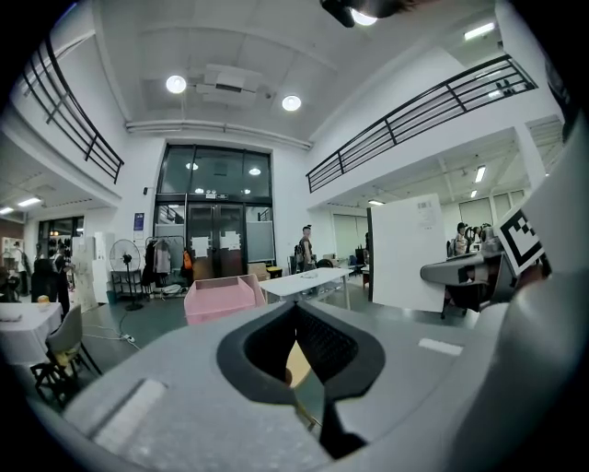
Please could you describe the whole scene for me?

This is a fisheye view of a large indoor space with white walls, a high ceiling and dark railings along the upper level. Tables, a chair, clothing on racks and a pink box-like object are spread around the room, with tall glass doors at the back. A dark gripper fills part of the foreground.

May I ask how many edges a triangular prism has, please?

Nine edges

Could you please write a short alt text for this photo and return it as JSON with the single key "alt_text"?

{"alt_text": "Wide-angle view from a gripper of a bright, high-ceilinged room with tables, racks and upper railings"}

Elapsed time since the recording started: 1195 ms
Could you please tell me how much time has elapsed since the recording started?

1195 ms

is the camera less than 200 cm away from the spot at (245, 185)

No.

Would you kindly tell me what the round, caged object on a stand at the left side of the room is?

It is a standing electric fan.

